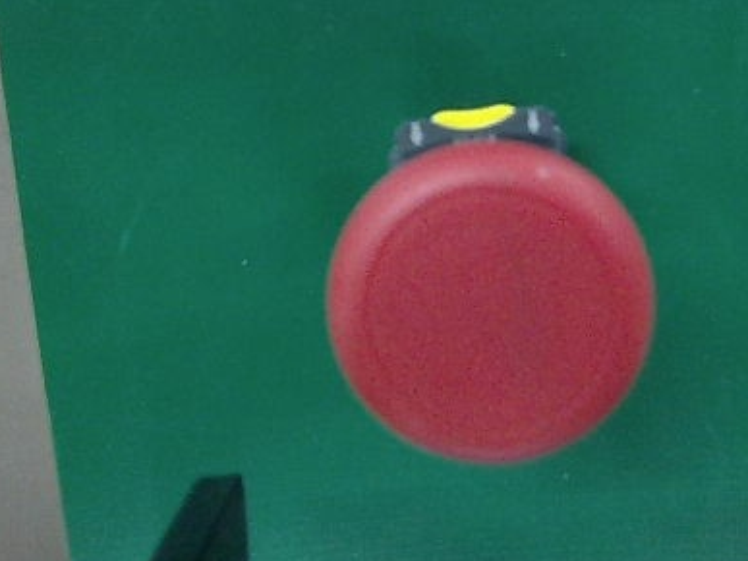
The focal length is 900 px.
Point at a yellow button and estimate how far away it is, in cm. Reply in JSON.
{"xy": [478, 117], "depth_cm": 16.8}
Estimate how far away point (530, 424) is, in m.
0.144
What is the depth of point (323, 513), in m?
0.181
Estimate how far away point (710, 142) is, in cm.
17.0
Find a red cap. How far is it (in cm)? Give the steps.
Position in the image: (493, 310)
Endpoints: (386, 174), (594, 429)
Apparent size = sqrt((594 - 386)^2 + (429 - 174)^2) = 329 px
Actual size: about 5.4 cm
Distance from the camera = focal length * actual size / apparent size = 900 * 5.4 / 329 = 14.8 cm
